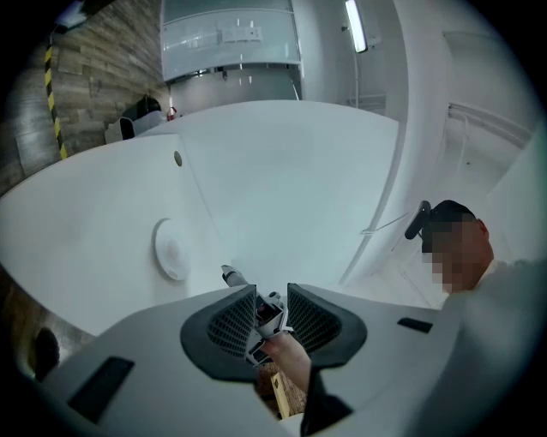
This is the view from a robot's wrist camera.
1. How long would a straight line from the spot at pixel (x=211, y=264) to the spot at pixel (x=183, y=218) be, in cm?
Approximately 24.8 cm.
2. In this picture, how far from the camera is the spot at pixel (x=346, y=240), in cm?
Estimated at 123.0 cm.
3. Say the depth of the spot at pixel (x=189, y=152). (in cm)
The spot at pixel (x=189, y=152) sits about 47.3 cm away.
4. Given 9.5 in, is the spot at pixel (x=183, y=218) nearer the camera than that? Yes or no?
No.
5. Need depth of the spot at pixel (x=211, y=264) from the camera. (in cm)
Roughly 51.9 cm.
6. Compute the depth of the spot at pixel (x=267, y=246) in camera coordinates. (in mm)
Estimated at 938 mm.
